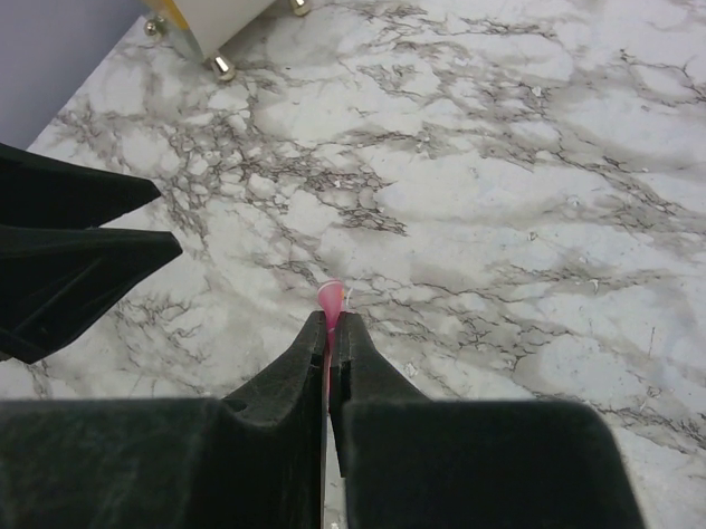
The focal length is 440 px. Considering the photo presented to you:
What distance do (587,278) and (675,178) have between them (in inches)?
4.33

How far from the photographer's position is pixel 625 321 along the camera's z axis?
30.8 centimetres

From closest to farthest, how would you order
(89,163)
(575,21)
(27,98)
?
(575,21), (89,163), (27,98)

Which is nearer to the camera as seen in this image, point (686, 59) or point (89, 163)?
point (686, 59)

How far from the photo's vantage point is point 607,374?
11.76 inches

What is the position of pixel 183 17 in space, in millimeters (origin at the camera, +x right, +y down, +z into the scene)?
(-165, -241, 426)

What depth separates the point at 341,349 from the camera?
107 millimetres

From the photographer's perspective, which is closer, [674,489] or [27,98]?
[674,489]

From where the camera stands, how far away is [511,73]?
16.68 inches

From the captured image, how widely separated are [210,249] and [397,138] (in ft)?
0.70

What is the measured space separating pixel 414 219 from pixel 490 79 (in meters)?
0.17

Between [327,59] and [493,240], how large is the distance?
29.6 centimetres

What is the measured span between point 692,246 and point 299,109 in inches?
15.00

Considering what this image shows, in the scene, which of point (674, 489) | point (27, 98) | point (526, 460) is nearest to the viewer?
point (526, 460)

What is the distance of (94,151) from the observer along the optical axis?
0.56 metres

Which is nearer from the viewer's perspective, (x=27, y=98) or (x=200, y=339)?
(x=200, y=339)

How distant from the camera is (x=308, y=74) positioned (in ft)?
1.64

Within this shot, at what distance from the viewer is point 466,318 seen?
34.1cm

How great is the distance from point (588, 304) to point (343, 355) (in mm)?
279

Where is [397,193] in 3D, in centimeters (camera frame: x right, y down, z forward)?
(4.0, -6.5, 40.4)

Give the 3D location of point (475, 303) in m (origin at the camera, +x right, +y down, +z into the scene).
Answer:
(0.096, 0.030, 0.344)

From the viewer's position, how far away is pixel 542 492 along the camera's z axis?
0.101 feet

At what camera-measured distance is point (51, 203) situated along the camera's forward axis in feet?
0.76
